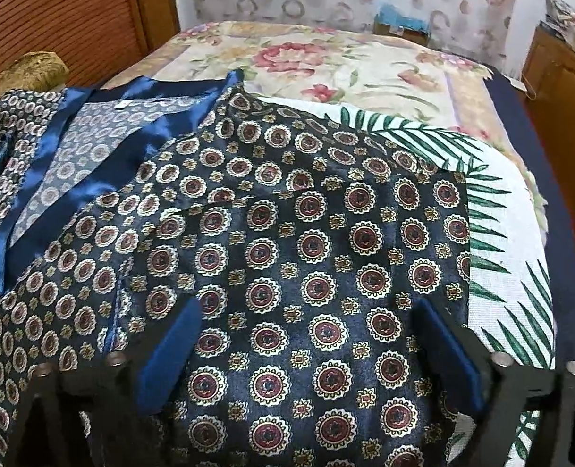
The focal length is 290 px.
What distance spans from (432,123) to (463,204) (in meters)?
0.584

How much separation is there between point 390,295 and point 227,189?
0.096m

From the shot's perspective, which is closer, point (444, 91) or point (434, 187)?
point (434, 187)

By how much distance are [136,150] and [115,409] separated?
0.161 meters

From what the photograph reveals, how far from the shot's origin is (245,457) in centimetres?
8.2

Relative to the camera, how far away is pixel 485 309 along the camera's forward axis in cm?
10.5

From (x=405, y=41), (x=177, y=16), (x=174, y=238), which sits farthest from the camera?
(x=177, y=16)

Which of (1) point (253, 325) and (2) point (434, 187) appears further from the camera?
(2) point (434, 187)

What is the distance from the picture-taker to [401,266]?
120 mm

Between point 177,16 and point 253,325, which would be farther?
point 177,16

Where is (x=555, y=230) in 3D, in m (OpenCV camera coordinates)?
(0.539, 0.003, 0.403)

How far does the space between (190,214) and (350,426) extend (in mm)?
120

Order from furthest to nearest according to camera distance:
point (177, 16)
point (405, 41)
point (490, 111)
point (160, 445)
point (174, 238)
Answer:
1. point (177, 16)
2. point (405, 41)
3. point (490, 111)
4. point (174, 238)
5. point (160, 445)

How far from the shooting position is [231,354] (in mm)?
105

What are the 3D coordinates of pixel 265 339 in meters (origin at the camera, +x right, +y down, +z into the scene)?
(-0.009, 0.041, 0.108)

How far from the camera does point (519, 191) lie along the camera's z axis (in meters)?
0.141

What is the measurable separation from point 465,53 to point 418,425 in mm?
1943

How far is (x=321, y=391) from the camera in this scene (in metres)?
0.095

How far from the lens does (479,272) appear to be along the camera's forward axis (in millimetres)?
115

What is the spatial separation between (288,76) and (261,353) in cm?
80.3

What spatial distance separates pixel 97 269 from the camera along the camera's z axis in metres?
0.129

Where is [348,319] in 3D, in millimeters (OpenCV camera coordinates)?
(24, 34, 110)

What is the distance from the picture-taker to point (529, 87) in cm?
112.6
